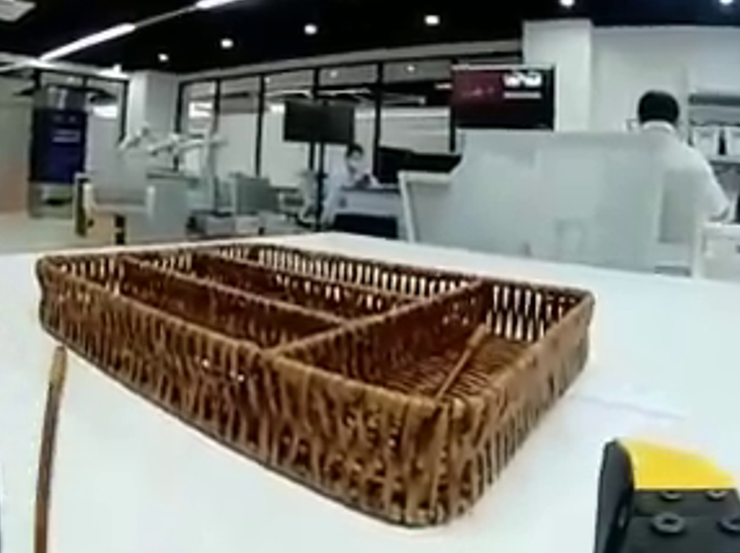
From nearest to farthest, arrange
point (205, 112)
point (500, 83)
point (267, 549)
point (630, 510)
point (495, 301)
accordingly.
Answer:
point (630, 510) < point (267, 549) < point (495, 301) < point (500, 83) < point (205, 112)

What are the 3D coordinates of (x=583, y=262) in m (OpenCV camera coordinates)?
(0.400, -0.017, 0.968)

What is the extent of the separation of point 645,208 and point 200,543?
3.125 ft

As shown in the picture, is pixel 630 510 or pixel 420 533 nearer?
pixel 630 510

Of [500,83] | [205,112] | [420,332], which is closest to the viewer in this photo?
[420,332]

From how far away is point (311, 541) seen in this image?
0.186 metres

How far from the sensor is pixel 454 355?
0.377 meters

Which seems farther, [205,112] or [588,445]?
[205,112]

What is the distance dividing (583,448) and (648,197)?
2.602 ft

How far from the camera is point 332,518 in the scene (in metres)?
0.200

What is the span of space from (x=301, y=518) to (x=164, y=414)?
110mm

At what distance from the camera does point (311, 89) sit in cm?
514.3

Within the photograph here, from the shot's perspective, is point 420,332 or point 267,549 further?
point 420,332

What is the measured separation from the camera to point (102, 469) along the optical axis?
0.684ft

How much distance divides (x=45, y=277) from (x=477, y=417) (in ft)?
1.054

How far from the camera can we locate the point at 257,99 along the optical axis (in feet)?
16.835

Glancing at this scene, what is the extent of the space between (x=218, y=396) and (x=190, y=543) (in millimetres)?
83

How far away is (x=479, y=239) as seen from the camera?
1085mm

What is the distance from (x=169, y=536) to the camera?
17.6cm

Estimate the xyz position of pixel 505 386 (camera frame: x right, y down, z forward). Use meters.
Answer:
(0.055, 0.045, 0.213)

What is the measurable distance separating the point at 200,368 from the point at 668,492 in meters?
0.214

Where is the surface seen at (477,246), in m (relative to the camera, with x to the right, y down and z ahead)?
(0.217, -0.057, 1.086)

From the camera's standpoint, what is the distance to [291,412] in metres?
0.220
